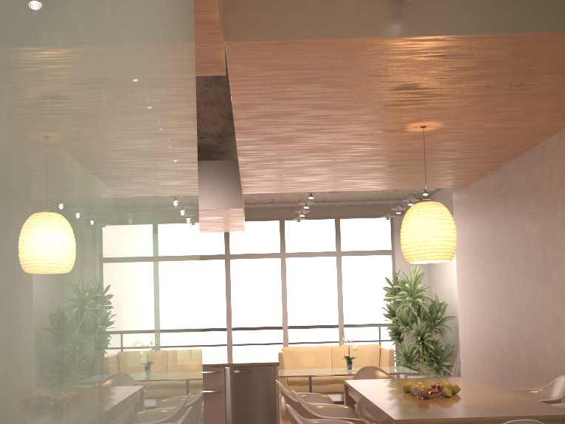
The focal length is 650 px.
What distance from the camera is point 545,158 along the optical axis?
5.63 m

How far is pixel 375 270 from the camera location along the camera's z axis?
11949 mm

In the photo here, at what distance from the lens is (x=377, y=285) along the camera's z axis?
11.9 m

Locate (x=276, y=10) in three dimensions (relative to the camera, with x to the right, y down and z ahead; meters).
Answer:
(-0.03, -1.01, 3.42)

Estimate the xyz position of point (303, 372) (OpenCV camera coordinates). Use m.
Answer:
(0.30, 2.24, 8.98)

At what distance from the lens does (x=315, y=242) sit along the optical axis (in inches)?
472

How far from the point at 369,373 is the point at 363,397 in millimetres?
1766

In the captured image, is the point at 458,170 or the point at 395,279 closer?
the point at 458,170

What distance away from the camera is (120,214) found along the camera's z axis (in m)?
0.56

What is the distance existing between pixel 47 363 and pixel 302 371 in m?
9.03

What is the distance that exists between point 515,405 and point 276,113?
2454mm

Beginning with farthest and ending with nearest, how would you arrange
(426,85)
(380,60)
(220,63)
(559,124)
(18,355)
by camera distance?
(559,124) → (426,85) → (380,60) → (220,63) → (18,355)

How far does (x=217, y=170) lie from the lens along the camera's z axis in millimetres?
7619

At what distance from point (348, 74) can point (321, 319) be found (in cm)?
832

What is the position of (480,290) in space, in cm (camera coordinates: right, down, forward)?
(217, 87, 717)

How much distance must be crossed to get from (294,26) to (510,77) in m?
1.47

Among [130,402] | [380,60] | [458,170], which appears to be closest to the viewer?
[130,402]

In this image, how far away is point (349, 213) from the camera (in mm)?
12046

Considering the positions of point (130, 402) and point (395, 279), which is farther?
point (395, 279)

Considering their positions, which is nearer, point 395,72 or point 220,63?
point 220,63

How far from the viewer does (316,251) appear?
1195 centimetres

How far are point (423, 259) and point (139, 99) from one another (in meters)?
4.29

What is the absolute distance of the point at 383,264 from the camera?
39.3 ft
